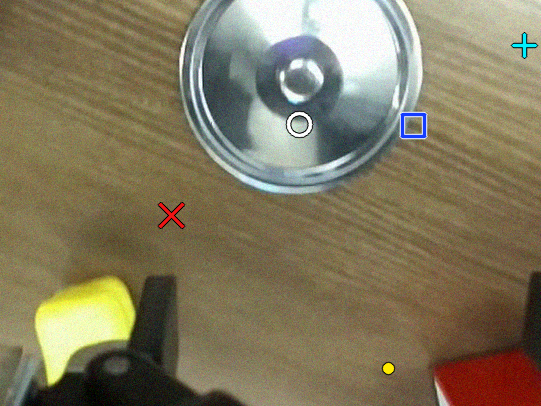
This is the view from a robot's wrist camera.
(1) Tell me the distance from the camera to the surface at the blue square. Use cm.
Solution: 27.4cm.
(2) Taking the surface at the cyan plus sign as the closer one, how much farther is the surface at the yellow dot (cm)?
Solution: 4.3cm.
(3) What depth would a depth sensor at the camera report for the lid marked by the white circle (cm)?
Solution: 27.1cm.
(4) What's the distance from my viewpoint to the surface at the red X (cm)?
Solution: 28.5cm.
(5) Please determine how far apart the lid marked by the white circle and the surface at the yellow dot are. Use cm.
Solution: 12.6cm.
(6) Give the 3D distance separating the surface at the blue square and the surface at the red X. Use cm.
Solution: 11.0cm.
